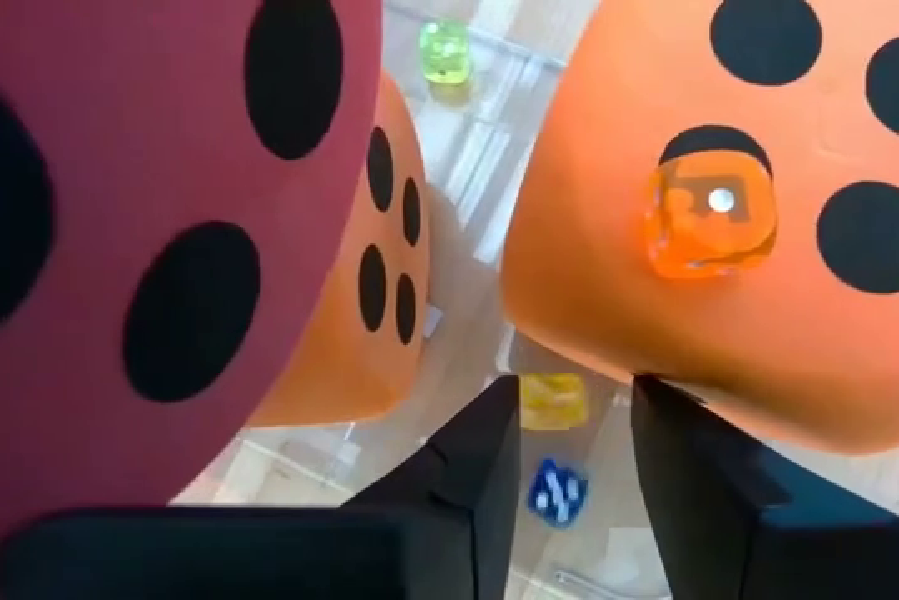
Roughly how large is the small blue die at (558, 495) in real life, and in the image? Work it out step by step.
Actual span ≈ 1.8 cm
Endpoints: (531, 482), (582, 507)
Apparent span = √((582 - 531)² + (507 - 482)²) = 57 px
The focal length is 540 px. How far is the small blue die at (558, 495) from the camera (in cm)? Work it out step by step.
Distance = focal length · actual span / apparent span = 540 · 1.8 / 57 = 17.1 cm
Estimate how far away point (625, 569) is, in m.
0.179
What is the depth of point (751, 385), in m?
0.108
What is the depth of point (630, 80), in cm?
11.2
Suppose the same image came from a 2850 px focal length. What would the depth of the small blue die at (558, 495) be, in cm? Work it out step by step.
Distance = focal length · actual span / apparent span = 2850 · 1.8 / 57 = 90.0 cm
